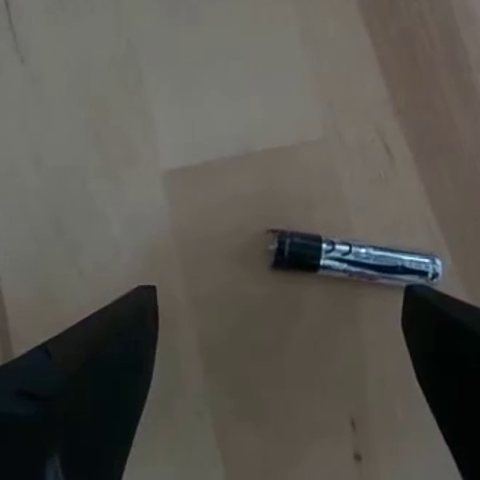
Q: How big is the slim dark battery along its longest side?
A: Approx. 4.6 centimeters
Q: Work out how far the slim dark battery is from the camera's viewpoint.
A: Approx. 12.2 centimeters
